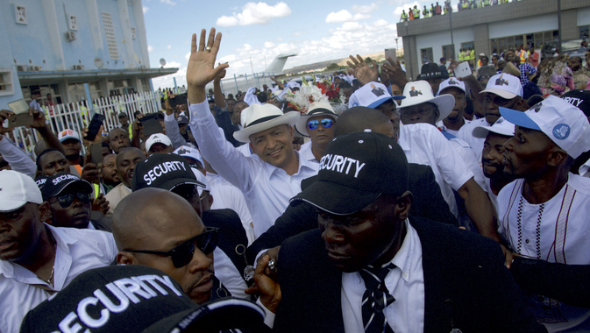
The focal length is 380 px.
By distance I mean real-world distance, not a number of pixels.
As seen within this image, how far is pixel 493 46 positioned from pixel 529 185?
39608 mm

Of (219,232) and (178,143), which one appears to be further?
(178,143)

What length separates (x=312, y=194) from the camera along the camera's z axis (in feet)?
5.29

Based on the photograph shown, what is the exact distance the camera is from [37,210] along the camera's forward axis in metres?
2.40

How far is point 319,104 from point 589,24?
1535 inches

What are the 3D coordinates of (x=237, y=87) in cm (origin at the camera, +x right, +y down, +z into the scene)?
(-337, -463, 2253)

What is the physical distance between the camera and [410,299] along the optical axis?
1.58 m

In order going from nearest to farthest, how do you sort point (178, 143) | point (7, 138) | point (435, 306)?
point (435, 306) → point (7, 138) → point (178, 143)

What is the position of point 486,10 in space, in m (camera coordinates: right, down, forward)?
(17.25, -14.11, 34.95)

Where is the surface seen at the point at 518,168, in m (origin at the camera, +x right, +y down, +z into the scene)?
(1.27, 0.01, 2.18)

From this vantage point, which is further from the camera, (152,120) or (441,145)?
(152,120)

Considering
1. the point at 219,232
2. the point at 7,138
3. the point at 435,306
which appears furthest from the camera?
the point at 7,138

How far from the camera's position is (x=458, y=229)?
5.71 ft

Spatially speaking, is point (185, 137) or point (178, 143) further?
point (185, 137)

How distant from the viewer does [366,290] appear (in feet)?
5.28

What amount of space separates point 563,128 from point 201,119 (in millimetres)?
2219

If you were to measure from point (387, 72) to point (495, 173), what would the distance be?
357cm

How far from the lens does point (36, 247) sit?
2265 millimetres

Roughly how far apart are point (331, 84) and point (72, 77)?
1499 cm

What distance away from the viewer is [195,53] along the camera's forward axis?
2789 mm

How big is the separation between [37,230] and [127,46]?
2418cm

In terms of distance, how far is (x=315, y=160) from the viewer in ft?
13.3

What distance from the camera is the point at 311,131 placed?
13.7ft
